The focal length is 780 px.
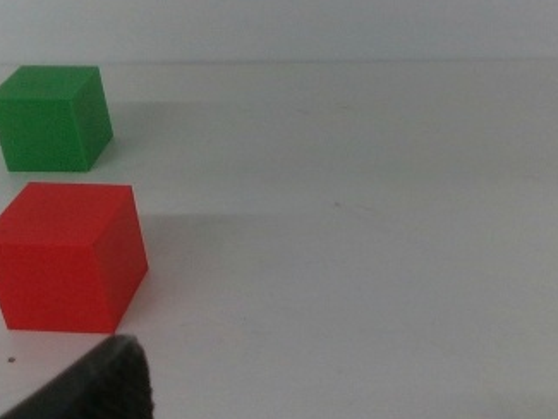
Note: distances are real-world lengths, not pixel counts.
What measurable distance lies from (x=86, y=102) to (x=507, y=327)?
11.61 inches

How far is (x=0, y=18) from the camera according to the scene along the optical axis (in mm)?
642

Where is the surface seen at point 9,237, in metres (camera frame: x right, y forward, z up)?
(-0.119, 0.360, -0.012)

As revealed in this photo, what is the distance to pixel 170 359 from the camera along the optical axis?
1.184 ft

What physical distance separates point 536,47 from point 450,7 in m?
0.080

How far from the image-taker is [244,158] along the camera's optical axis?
510 mm

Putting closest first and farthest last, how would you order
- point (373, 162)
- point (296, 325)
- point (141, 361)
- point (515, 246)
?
point (141, 361) < point (296, 325) < point (515, 246) < point (373, 162)

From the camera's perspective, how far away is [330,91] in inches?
23.15

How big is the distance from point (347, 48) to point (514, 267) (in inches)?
11.43

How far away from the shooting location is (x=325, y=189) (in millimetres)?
472

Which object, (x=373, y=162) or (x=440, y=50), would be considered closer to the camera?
(x=373, y=162)

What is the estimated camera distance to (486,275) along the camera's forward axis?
1.294 ft

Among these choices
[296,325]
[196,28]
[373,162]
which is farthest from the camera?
[196,28]

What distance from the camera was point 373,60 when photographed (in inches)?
24.95

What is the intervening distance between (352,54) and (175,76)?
5.67 inches

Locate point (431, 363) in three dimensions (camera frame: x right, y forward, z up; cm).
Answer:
(6.8, 34.5, -6.9)

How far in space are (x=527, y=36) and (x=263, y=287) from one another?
0.349 metres

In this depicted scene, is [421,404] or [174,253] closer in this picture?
[421,404]

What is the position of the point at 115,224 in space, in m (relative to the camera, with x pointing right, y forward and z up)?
(-0.076, 0.373, -0.007)

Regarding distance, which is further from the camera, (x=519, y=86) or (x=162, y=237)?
(x=519, y=86)

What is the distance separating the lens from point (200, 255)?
42.5cm

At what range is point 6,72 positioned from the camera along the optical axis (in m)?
0.642

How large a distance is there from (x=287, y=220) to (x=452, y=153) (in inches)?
5.05
